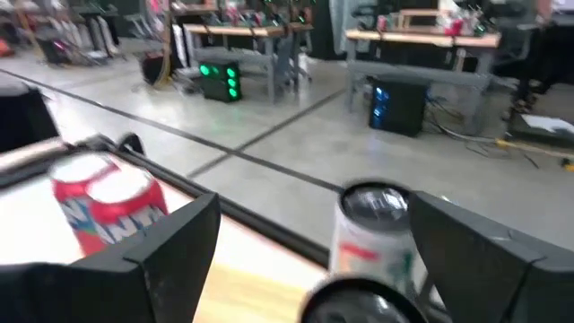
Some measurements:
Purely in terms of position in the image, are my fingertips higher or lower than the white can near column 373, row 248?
The fingertips are higher in the image.
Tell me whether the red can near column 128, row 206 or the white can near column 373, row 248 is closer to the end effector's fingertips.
The white can, it's closer.
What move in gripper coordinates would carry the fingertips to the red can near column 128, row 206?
The gripper should go 15.2 cm left, 7.4 cm down and 13.5 cm forward.
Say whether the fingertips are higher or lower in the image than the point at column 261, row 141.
In the image, the fingertips appear lower than the point at column 261, row 141.
